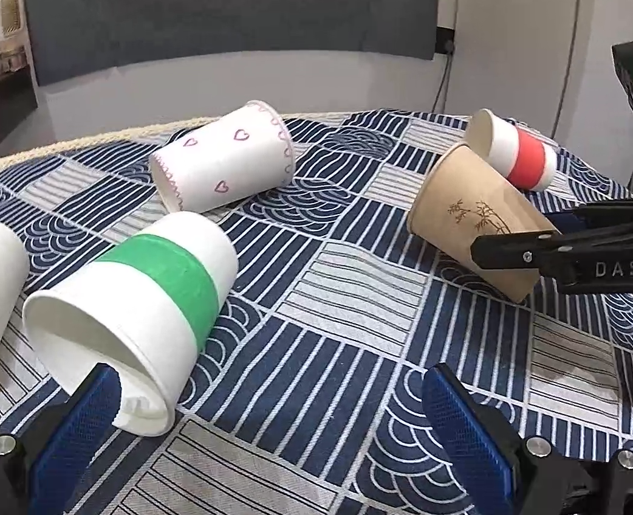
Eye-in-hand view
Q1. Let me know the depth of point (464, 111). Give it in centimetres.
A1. 102.3

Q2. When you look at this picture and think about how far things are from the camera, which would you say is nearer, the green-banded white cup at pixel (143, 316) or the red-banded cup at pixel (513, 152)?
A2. green-banded white cup

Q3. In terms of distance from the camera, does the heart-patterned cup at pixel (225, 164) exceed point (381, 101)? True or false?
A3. false

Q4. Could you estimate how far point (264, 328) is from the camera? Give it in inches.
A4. 7.5

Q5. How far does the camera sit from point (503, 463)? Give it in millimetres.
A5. 66

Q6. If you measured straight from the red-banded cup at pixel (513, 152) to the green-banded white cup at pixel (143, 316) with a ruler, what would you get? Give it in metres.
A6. 0.337

